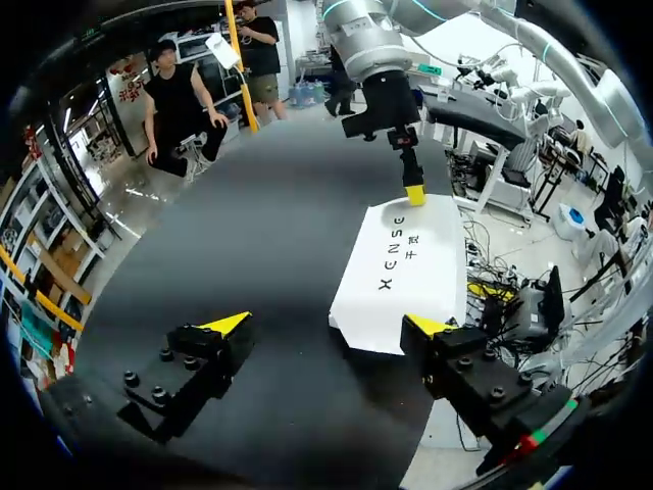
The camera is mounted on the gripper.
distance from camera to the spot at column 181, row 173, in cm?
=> 141.8
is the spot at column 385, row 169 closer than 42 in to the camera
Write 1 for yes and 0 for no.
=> 1
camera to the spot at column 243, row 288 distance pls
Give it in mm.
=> 314
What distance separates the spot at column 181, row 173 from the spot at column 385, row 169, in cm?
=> 168.2
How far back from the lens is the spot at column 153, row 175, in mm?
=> 2330
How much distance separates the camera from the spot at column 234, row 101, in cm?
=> 274.5
